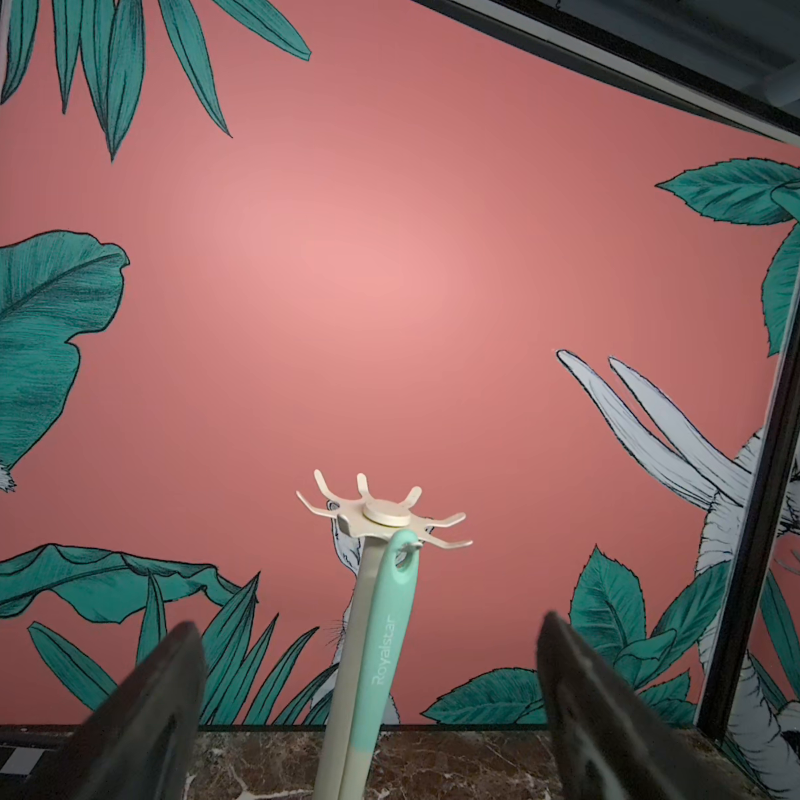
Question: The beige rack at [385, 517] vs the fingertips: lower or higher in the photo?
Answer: higher

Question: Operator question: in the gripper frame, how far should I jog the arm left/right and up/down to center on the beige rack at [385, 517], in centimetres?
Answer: right: 1.0cm / down: 7.6cm

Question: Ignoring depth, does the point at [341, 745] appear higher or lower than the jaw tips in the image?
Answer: lower

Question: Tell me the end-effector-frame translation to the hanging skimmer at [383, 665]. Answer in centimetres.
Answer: right: 0.8cm / down: 12.2cm / forward: 7.5cm

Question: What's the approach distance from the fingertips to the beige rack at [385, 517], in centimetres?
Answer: 12.0cm

